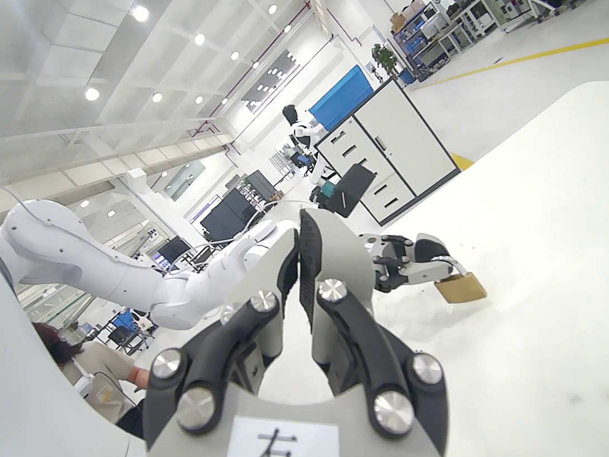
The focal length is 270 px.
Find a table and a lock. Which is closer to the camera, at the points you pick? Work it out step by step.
Table: at (539, 197), depth ≈ 33.7 cm
Lock: at (462, 286), depth ≈ 30.2 cm
Comparison: 30.2 < 33.7
Closer: lock
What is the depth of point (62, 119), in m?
3.544
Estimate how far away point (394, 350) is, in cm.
7.5
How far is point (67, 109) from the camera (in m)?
3.501
